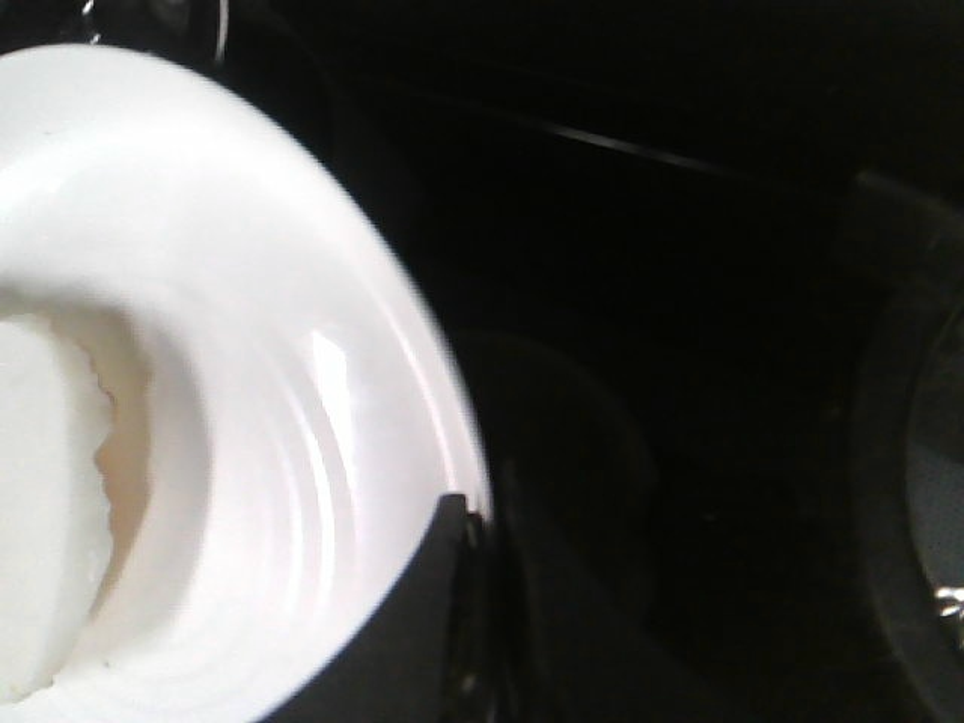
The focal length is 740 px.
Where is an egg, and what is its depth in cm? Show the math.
Position in the image: (54, 405)
Edge pixels: (56, 332), (56, 671)
Size in the image = 671 - 332 = 339 px
Actual size: about 6.6 cm
Distance = focal length * actual size / size in the image = 740 * 6.6 / 339 = 14.4 cm
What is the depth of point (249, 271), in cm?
13.6
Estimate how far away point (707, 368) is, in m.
0.215
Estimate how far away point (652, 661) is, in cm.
6.5
